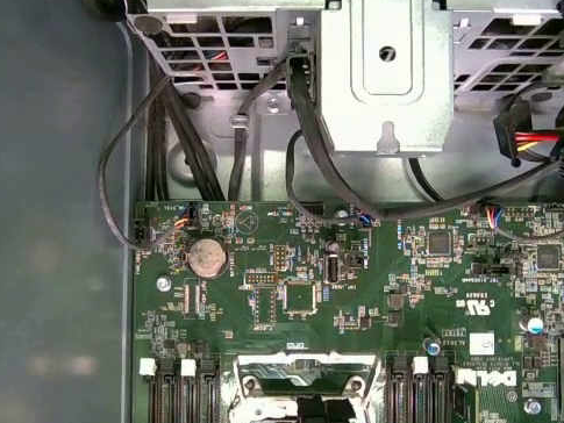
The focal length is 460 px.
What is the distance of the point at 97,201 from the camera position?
8.14 inches

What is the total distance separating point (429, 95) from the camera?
166 millimetres

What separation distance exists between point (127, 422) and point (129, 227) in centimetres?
10.2

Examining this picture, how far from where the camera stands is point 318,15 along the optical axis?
17.5cm

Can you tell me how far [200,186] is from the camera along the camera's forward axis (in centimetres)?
25.7

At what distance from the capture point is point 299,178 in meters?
0.261

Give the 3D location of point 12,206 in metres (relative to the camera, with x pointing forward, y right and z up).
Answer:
(0.143, -0.084, 0.002)

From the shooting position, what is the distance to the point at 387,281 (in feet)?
0.793

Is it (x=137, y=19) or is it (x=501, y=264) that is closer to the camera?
(x=137, y=19)

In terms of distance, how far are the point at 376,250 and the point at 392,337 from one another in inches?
1.84

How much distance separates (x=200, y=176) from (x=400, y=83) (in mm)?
129

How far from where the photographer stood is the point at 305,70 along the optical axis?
19.2 centimetres

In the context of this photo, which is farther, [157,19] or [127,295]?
[127,295]

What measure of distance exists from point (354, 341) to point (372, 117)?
125 mm

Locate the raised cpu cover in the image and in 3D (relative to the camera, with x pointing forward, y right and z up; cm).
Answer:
(305, 364), at (23.9, 1.2, -8.1)

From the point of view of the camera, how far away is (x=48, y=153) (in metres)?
0.165

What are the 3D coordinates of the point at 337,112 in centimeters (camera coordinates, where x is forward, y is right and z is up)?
(16.7, 2.0, 3.6)

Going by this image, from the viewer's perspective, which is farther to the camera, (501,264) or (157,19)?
(501,264)
